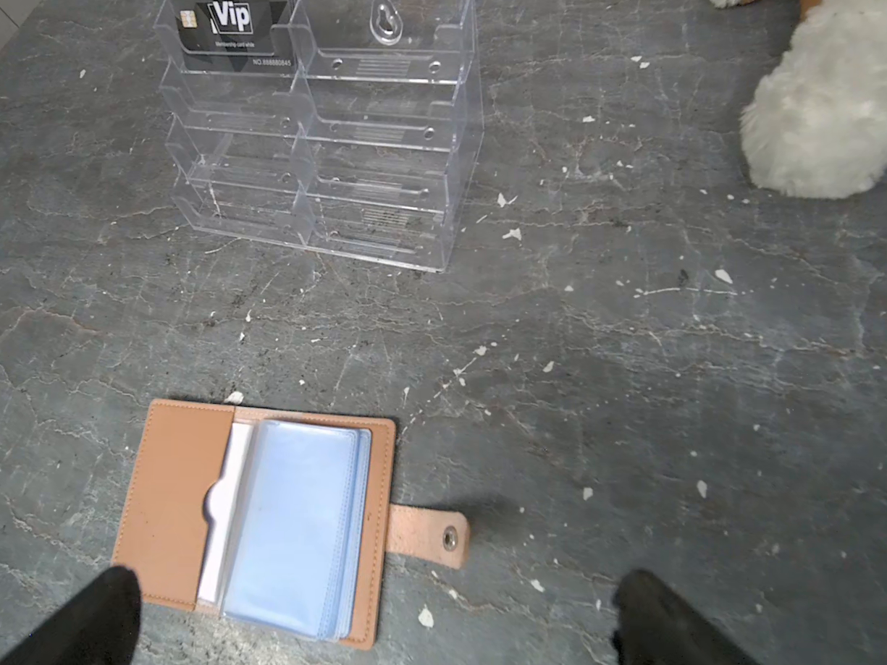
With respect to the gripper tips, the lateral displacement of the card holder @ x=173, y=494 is 0.119 metres left.
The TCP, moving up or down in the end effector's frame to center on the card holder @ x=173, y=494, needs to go 0.131 metres down.
